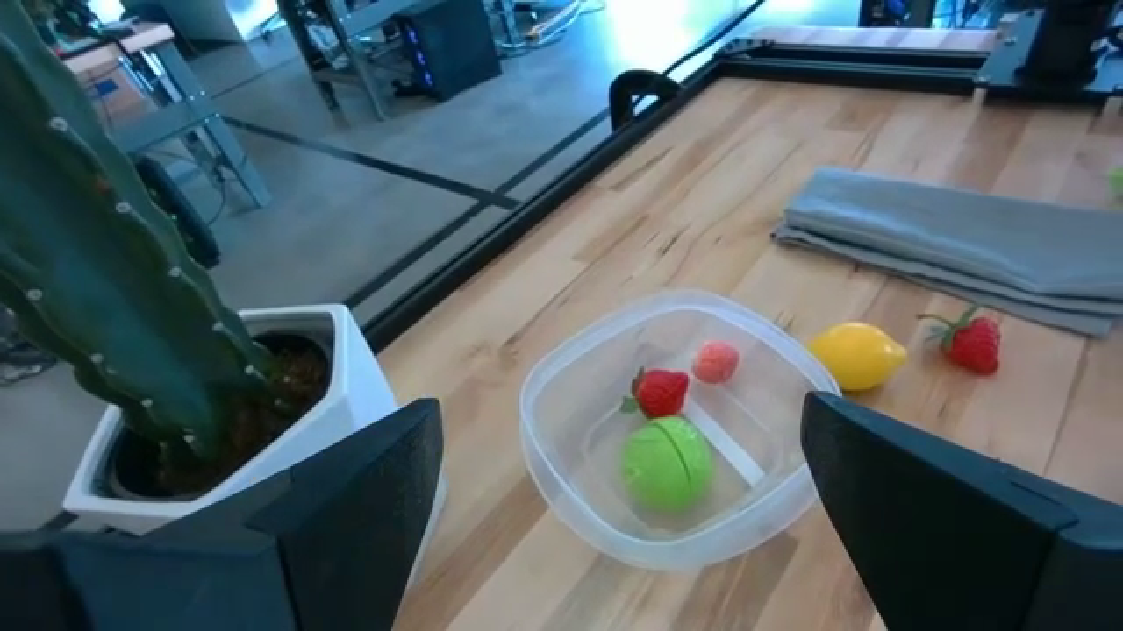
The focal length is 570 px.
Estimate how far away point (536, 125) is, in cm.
310.4
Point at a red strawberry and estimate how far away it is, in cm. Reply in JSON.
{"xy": [969, 335], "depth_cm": 35.2}
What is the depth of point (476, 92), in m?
3.660
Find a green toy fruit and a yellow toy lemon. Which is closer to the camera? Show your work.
Green toy fruit: pixel (669, 458), depth ≈ 31.0 cm
Yellow toy lemon: pixel (855, 349), depth ≈ 35.0 cm
Comparison: 31.0 < 35.0
Answer: green toy fruit
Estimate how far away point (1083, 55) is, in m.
0.536
